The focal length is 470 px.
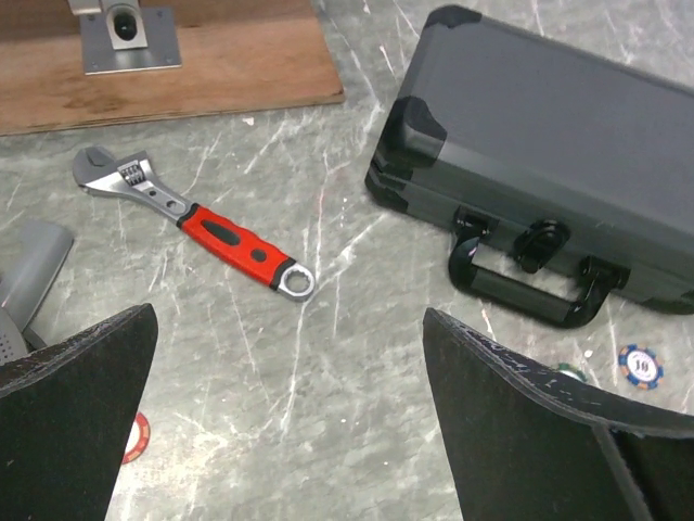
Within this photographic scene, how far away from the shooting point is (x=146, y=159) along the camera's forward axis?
428 millimetres

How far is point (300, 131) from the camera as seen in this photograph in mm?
497

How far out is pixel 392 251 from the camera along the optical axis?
44.9 cm

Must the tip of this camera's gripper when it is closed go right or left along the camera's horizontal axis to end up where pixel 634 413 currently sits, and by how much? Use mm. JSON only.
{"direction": "right", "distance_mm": 63}

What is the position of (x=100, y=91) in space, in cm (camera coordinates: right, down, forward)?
(-25.2, -17.2, 45.5)

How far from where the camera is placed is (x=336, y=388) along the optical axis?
37.9 cm

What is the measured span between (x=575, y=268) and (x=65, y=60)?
0.550 metres

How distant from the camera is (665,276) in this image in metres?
0.419

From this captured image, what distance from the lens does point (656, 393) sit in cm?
43.3

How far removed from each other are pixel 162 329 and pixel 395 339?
0.644 feet

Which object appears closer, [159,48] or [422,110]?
[422,110]

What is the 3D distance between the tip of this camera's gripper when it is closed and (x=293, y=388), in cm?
24.0

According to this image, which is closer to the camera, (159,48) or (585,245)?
(585,245)

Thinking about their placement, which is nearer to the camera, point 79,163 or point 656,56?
point 79,163

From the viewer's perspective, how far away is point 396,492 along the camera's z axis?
13.85 inches

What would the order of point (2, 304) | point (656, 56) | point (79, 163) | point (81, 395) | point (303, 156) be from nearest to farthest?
point (81, 395)
point (2, 304)
point (79, 163)
point (303, 156)
point (656, 56)

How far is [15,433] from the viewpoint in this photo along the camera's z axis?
7.4cm

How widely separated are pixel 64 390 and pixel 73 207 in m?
0.377

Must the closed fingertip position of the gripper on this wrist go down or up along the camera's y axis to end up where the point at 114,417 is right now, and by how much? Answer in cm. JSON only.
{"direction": "down", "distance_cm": 2.1}

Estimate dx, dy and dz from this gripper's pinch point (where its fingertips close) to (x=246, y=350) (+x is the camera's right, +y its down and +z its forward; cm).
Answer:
(-6.4, 5.5, 23.0)

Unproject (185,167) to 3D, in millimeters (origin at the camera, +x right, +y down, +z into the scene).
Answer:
(-159, -91, 448)

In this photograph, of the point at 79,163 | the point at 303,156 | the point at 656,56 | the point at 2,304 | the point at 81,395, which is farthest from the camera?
the point at 656,56

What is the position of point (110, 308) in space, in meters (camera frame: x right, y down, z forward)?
(-0.196, 0.040, 0.370)

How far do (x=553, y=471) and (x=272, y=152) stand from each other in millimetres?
441

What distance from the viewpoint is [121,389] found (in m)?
0.118

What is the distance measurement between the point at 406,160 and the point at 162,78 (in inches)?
10.99

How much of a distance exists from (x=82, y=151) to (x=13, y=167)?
0.067 meters
